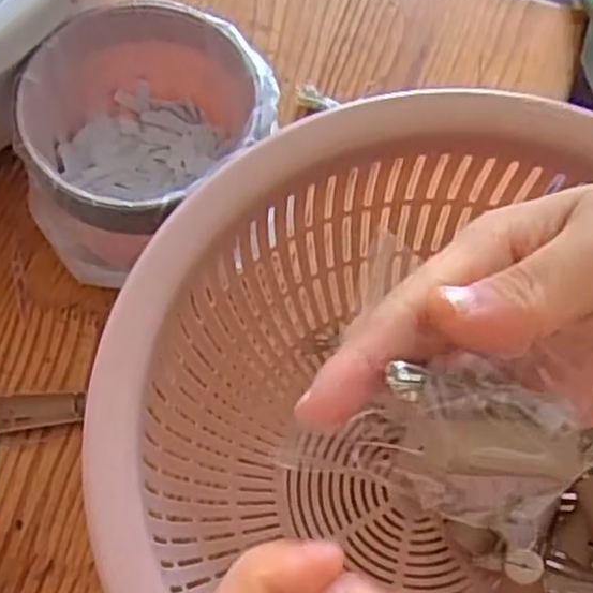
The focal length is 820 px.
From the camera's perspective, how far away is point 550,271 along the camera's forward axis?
0.634 ft

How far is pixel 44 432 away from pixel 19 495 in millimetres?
33

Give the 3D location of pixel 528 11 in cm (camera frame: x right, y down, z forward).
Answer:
(13.7, -16.8, 52.6)

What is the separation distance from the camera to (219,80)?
43.7cm

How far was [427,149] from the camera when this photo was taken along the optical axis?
0.355 m

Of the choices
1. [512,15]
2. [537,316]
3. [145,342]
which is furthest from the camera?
[512,15]

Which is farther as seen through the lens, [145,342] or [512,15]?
[512,15]

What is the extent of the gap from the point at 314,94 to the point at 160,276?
0.699 ft

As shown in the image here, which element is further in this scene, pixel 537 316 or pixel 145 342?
pixel 145 342

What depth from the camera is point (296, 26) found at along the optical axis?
1.689 feet

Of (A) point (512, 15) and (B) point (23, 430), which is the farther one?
(A) point (512, 15)

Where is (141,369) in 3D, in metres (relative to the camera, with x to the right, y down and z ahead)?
(-0.059, 0.028, 0.303)

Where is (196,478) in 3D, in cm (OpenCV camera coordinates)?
(-4.5, 8.2, 35.6)

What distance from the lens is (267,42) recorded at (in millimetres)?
511

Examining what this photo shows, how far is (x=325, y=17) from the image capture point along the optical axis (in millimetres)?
519

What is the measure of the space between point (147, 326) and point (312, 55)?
0.259 metres

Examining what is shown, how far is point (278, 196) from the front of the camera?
13.31 inches

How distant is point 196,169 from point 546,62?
0.223 meters

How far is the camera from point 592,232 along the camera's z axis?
198mm

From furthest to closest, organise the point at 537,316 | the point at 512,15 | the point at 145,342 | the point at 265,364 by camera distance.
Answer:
the point at 512,15, the point at 265,364, the point at 145,342, the point at 537,316

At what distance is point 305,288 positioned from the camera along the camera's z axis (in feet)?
1.303

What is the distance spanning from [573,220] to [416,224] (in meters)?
0.191

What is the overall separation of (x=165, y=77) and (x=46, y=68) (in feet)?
0.234
